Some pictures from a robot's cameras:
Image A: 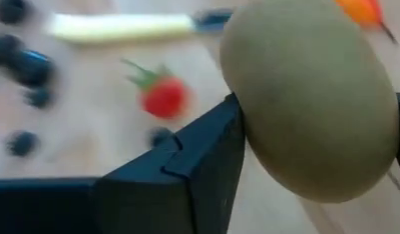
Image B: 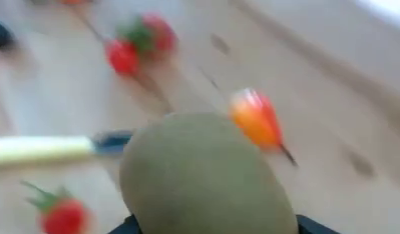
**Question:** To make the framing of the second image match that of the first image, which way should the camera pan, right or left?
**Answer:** Left.

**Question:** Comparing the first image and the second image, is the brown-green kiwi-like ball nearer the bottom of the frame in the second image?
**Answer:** Yes.

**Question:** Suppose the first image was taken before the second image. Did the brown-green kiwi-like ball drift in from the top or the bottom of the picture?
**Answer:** The top.

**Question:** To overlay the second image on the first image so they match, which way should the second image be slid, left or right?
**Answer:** Right.

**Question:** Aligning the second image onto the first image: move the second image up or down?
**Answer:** Up.

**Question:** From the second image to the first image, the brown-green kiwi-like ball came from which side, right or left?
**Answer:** Left.

